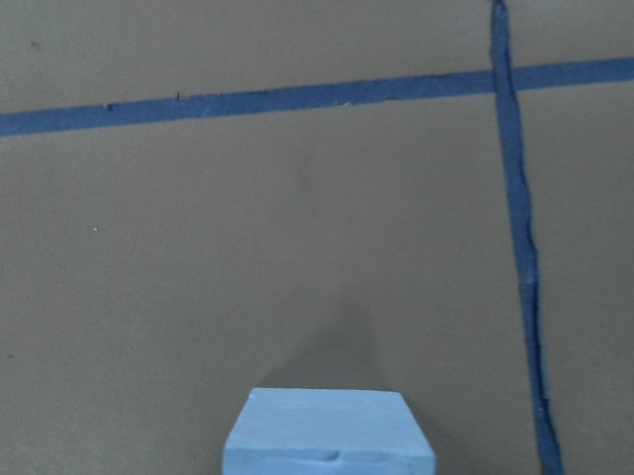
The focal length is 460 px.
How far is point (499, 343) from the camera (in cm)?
17.7
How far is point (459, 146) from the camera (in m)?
0.182
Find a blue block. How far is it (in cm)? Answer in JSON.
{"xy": [289, 430], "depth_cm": 13.5}
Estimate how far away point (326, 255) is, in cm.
18.0
